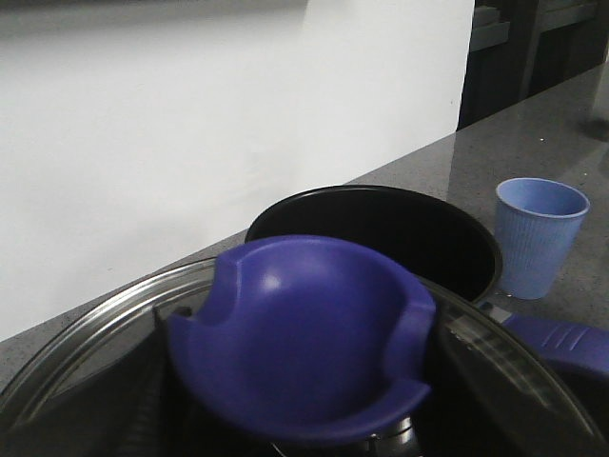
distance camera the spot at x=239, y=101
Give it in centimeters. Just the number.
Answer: 51.4
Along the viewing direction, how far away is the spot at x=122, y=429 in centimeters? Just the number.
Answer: 8.1
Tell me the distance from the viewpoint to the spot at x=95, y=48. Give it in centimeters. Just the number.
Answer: 39.8
